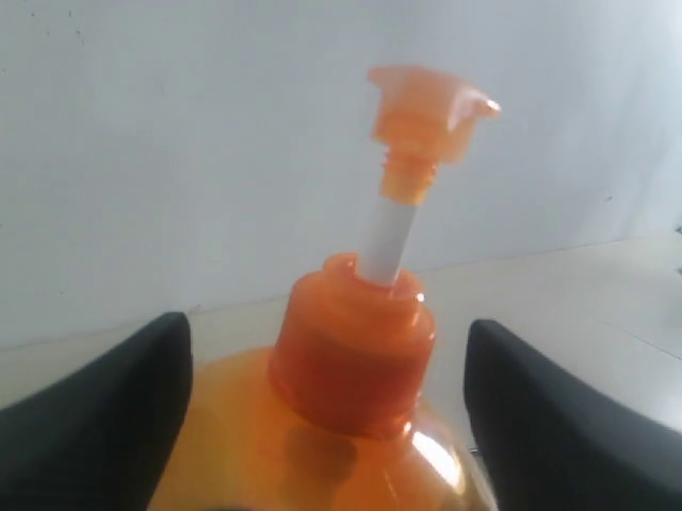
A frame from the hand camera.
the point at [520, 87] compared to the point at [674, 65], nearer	the point at [520, 87]
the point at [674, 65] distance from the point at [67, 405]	51.0 inches
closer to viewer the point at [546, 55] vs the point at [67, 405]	the point at [67, 405]
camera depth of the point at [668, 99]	44.8 inches
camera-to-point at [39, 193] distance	16.0 inches
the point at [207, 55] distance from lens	17.8 inches
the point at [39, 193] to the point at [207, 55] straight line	6.9 inches
